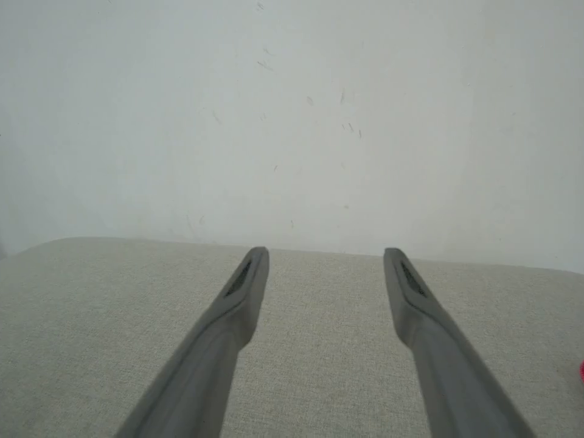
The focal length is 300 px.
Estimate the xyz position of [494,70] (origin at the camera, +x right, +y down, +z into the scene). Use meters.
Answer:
(0.336, -0.250, 0.469)

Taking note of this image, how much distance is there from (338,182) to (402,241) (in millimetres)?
186

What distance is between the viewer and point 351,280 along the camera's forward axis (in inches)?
16.27

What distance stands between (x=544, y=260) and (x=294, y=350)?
0.566m

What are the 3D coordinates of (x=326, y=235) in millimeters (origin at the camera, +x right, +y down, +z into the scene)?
(78, 36, 667)

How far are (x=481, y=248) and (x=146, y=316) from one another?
0.600 metres

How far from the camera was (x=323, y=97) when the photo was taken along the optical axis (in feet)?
1.871

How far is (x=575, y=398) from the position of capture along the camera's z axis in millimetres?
210

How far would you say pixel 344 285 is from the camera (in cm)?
40.1

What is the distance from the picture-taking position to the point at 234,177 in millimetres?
686

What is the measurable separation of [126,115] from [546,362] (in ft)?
2.788

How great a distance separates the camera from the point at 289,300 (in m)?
0.373

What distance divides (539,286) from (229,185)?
60.9 centimetres

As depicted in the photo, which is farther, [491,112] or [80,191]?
[80,191]

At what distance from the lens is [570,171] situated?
476mm

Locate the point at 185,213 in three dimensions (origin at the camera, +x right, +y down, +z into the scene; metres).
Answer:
(-0.256, -0.013, 0.762)

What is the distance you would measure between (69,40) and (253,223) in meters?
0.546

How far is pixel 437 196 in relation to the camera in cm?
56.4

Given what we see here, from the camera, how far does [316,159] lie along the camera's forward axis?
61.5 cm

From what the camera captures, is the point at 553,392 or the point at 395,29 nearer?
the point at 553,392

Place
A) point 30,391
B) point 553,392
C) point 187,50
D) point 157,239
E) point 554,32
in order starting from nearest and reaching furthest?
point 553,392, point 30,391, point 554,32, point 187,50, point 157,239

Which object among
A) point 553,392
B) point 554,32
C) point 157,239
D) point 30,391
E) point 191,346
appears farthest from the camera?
point 157,239

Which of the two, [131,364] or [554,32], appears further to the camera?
[554,32]
